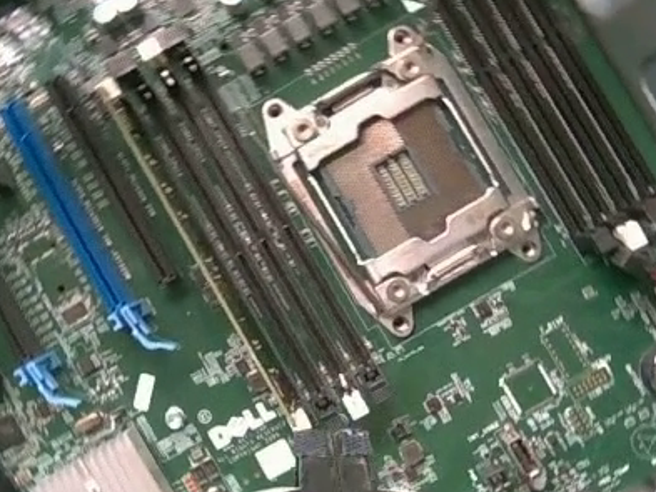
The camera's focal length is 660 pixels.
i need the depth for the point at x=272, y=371 0.249 m, roughly.
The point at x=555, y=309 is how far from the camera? 0.254 m from the camera.
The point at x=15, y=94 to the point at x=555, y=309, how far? Somewhere around 0.226 m.
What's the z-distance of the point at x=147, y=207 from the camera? 0.252 m.
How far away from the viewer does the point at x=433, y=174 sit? About 0.251 m from the camera.
